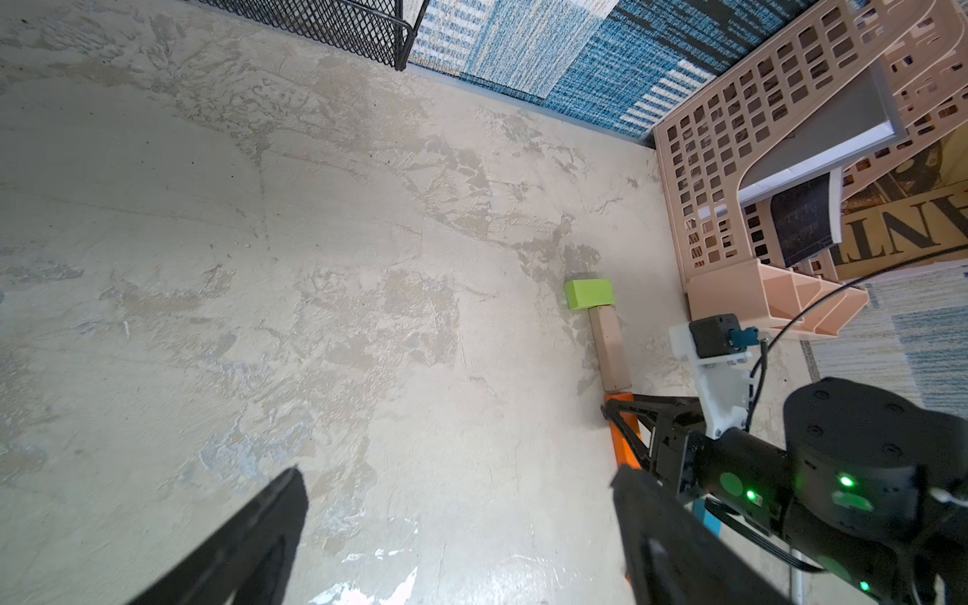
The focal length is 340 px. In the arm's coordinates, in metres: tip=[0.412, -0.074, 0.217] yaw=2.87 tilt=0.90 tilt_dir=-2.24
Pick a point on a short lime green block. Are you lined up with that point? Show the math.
Short lime green block: pixel (590, 293)
Going straight down, the gripper lands at: (363, 446)
Gap right in the image ≈ 0.232 m
Gap up in the image ≈ 0.144 m
Image right, in the arm's axes = (cos(yaw), sin(yaw)) = (cos(2.87), sin(2.87)) = (-0.963, 0.268)
Image up, in the arm's axes = (-sin(yaw), cos(yaw)) = (-0.268, -0.963)
Move = gap right × image right + gap up × image up = 0.232 × (-0.963, 0.268) + 0.144 × (-0.268, -0.963) = (-0.262, -0.076) m
Target = tip + move = (0.412, -0.074) + (-0.262, -0.076) = (0.150, -0.150) m
Distance to move = √((-0.262)² + (-0.076)²) = 0.273 m
Lined up (within 0.02 m)? 0.273 ≥ 0.02, so no
